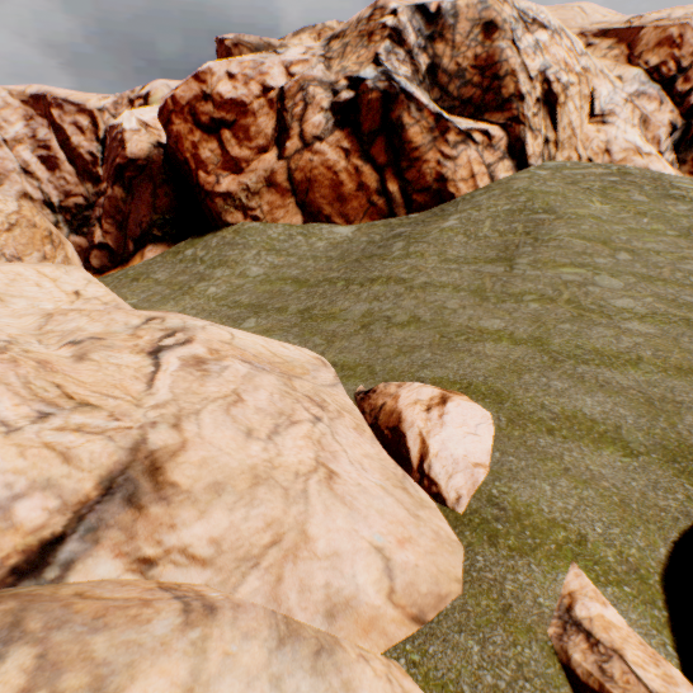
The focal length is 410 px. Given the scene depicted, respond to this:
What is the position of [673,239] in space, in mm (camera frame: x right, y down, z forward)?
(13728, -4468, 18197)

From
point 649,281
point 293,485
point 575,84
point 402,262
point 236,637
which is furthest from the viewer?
point 575,84

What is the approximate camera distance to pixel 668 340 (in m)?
11.0

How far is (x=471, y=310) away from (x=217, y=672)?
12463 millimetres

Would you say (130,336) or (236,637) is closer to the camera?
(236,637)

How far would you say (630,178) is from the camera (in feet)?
85.0

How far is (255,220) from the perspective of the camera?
28950 millimetres

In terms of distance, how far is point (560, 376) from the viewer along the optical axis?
9.96 metres

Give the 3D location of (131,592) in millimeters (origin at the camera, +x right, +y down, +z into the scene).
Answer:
(-2560, 2920, 4541)

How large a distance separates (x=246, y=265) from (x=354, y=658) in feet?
73.4

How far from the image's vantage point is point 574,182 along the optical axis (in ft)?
85.8

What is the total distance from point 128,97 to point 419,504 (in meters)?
53.9

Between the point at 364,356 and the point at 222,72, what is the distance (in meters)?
26.8

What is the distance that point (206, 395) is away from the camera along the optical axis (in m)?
7.85

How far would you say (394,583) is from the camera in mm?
5421

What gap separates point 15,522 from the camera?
5.12 metres

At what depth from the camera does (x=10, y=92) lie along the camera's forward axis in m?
47.6

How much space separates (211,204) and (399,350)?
23801 millimetres

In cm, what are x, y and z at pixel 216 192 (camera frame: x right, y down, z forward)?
(-952, -1115, 2969)

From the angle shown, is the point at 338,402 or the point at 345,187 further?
the point at 345,187

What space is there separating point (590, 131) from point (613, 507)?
38289mm

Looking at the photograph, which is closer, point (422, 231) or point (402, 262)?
point (402, 262)

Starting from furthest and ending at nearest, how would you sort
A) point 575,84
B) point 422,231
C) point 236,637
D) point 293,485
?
1. point 575,84
2. point 422,231
3. point 293,485
4. point 236,637
